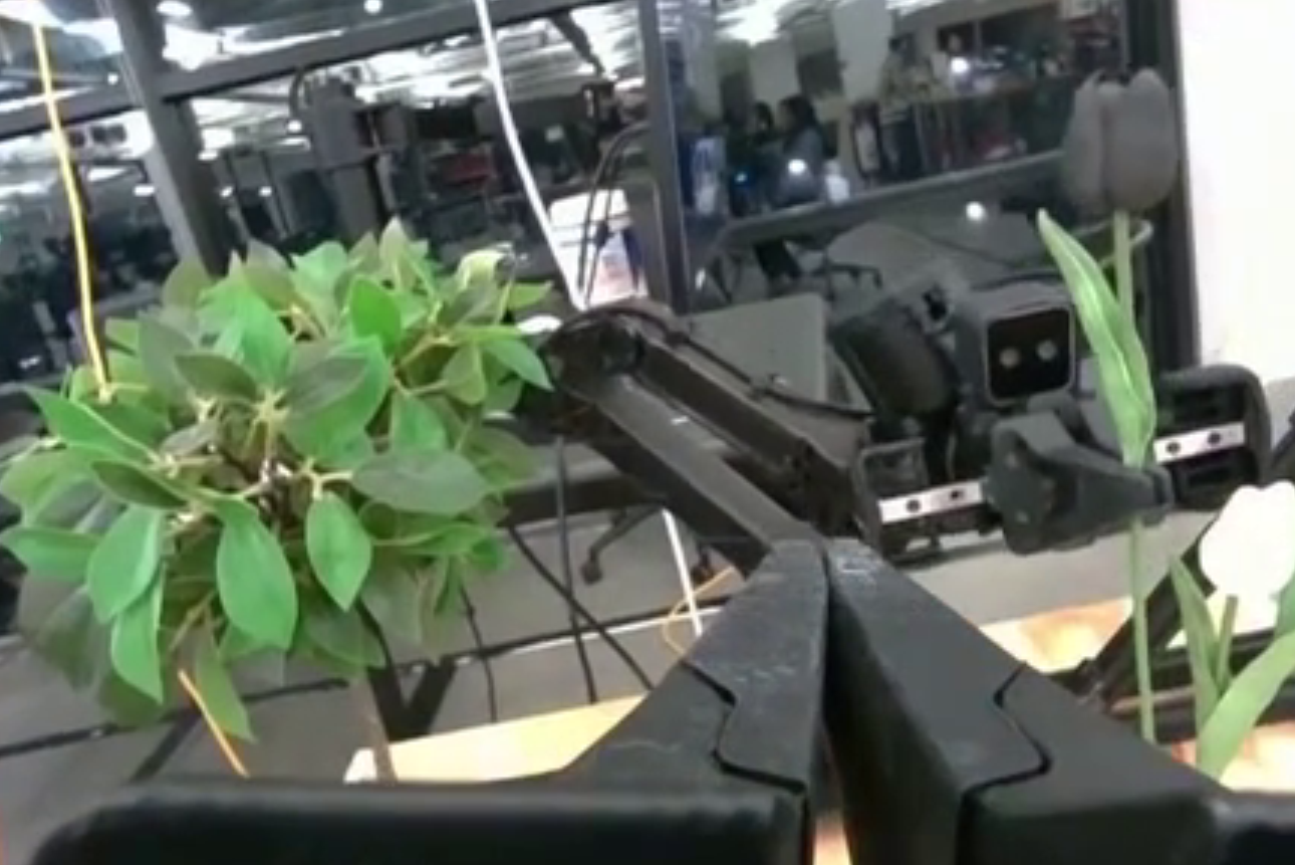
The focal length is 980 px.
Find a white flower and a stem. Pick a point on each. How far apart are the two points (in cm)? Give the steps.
White flower: pixel (1248, 550), depth: about 37.7 cm
Stem: pixel (1133, 531), depth: about 39.2 cm
Gap across the image: about 3.8 cm
Depth gap = 39.2 - 37.7 = 1.5 cm
Straight-line distance = sqrt(gap across the image^2 + depth gap^2) = sqrt(3.8^2 + 1.5^2) = 4.1 cm
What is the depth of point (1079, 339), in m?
0.455
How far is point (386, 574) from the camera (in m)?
0.356
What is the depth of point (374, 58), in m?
3.328
